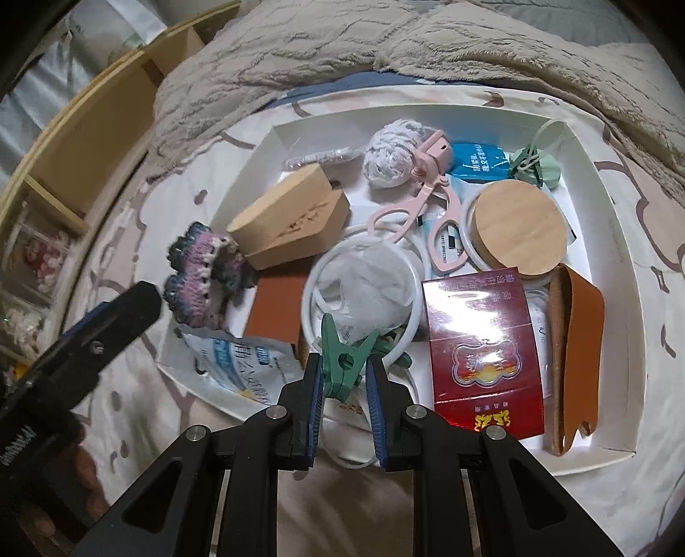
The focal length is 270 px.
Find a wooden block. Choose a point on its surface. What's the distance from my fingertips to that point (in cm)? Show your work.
Where the fingertips would meet: pixel (347, 367), depth ≈ 12.9 cm
Wooden block: pixel (315, 232), depth ≈ 15.9 cm
Ahead = object depth − fingertip depth = 15.9 − 12.9 = 3.0 cm
Right of the fingertips ≈ -1.9 cm
Down from the fingertips ≈ -7.5 cm
Distance = √(ahead² + right² + down²) = √(3.0² + (-1.9)² + (-7.5)²) = 8.3 cm
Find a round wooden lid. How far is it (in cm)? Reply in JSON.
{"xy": [519, 225], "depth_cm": 13.1}
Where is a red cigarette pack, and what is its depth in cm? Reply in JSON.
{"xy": [483, 354], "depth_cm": 11.0}
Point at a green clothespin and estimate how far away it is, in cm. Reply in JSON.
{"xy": [343, 362], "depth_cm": 12.2}
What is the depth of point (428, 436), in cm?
6.6
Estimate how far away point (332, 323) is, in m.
0.13
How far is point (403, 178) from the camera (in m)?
0.19
